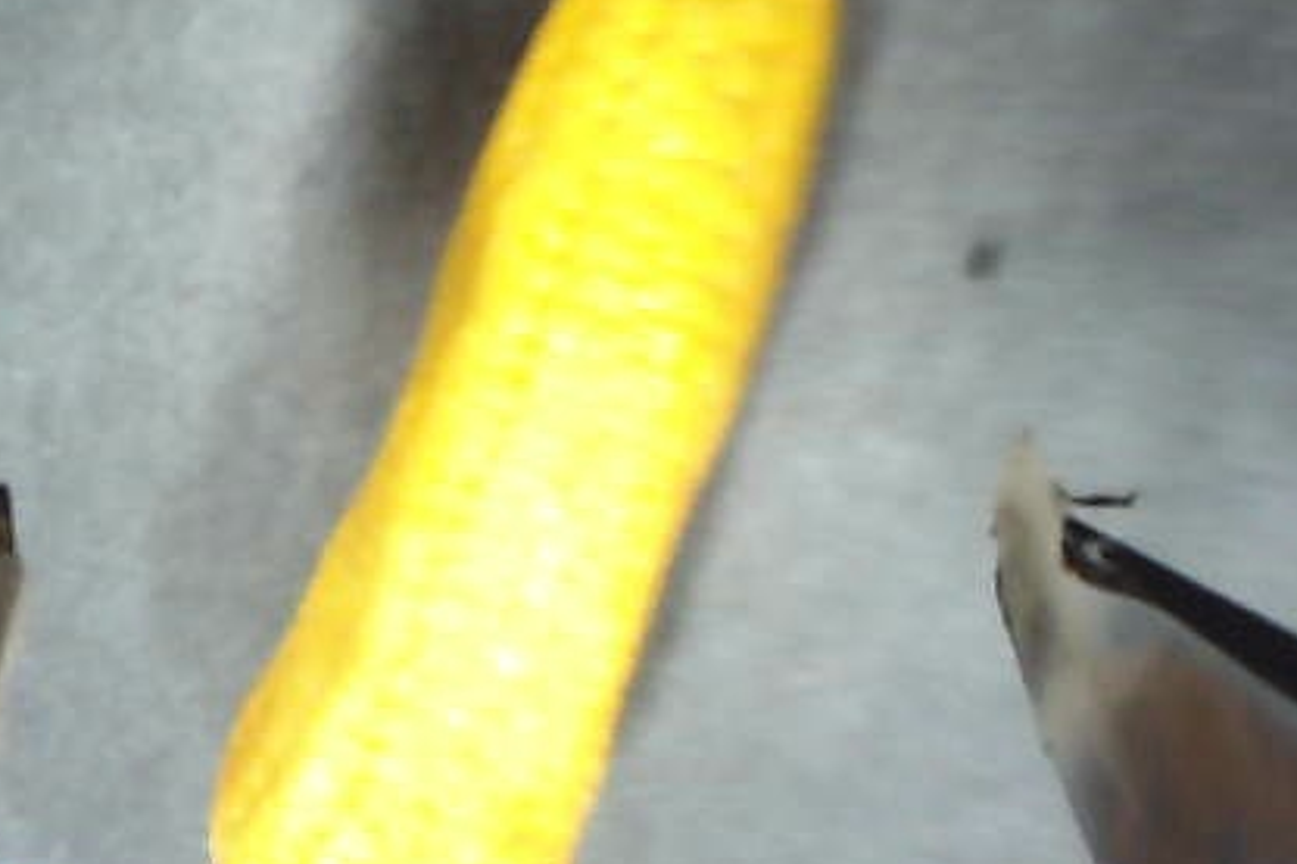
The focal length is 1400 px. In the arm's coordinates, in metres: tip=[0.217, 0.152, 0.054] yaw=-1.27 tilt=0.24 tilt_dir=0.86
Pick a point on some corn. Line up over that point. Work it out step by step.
Corn: pixel (419, 750)
Spot straight below the gripper: (539, 478)
Gap right in the picture ≈ -0.012 m
Gap up in the picture ≈ -0.030 m
Picture right, in the arm's axes = (cos(yaw), sin(yaw)) = (cos(-1.27), sin(-1.27)) = (0.296, -0.955)
Picture up, in the arm's axes = (-sin(yaw), cos(yaw)) = (0.955, 0.296)
Move = gap right · picture right + gap up · picture up = -0.012 · (0.296, -0.955) + (-0.030) · (0.955, 0.296) = (-0.032, 0.003) m
Target = tip + move = (0.217, 0.152) + (-0.032, 0.003) = (0.185, 0.155) m
Length of the move = √((-0.032)² + 0.003²) = 0.032 m
Already lined up (within 0.02 m)? 0.032 ≥ 0.02, so no
